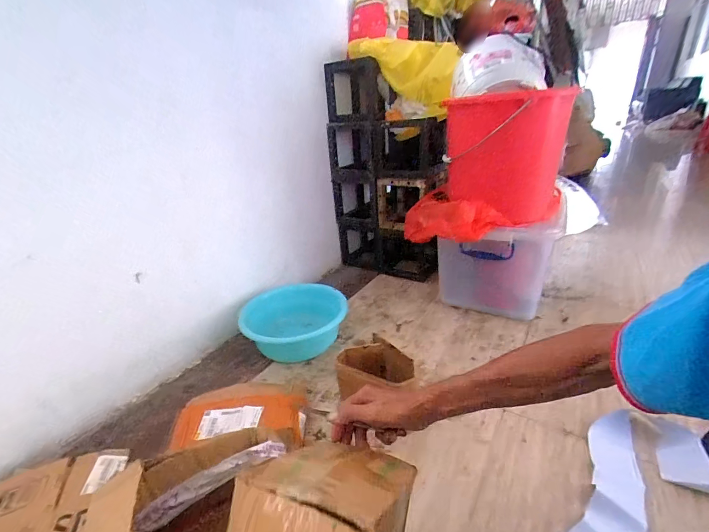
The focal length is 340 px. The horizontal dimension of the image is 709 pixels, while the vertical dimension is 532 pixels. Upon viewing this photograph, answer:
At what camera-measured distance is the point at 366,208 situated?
1.446m

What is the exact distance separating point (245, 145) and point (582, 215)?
149.3 centimetres

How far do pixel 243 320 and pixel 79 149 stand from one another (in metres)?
0.524

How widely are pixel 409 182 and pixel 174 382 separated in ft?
3.156

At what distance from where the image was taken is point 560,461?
0.660 m

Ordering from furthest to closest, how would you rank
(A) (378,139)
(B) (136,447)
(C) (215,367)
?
(A) (378,139)
(C) (215,367)
(B) (136,447)

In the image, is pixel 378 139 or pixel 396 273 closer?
pixel 378 139

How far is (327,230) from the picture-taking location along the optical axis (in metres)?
1.417

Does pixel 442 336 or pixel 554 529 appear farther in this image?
pixel 442 336

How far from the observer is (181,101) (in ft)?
2.928

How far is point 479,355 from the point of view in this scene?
949 millimetres

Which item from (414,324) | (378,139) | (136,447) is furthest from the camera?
(378,139)

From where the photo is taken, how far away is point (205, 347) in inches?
42.32

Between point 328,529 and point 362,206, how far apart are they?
1.268 meters

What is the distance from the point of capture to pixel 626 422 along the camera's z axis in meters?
0.696

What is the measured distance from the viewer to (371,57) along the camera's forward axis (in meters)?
1.129

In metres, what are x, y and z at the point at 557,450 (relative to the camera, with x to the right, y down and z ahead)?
(0.405, 0.366, 0.681)

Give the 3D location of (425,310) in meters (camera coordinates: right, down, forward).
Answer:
(0.234, 0.149, 1.136)

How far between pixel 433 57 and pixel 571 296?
959 millimetres

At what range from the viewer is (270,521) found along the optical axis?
0.260 metres

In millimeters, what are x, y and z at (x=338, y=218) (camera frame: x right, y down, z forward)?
(-68, -199, 1430)

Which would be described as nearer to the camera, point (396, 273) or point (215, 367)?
point (215, 367)

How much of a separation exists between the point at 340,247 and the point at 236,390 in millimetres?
791
